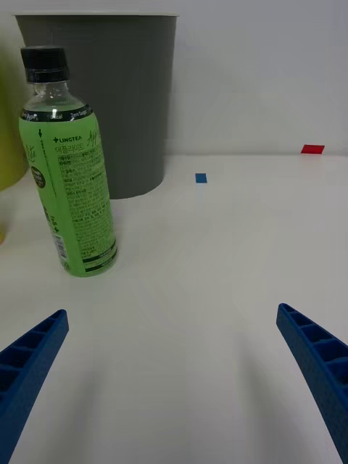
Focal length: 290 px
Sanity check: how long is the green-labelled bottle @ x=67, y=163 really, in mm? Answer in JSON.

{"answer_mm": 205}

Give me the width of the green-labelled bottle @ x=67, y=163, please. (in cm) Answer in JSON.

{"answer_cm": 6.2}

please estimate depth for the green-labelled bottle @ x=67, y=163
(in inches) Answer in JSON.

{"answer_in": 9.0}

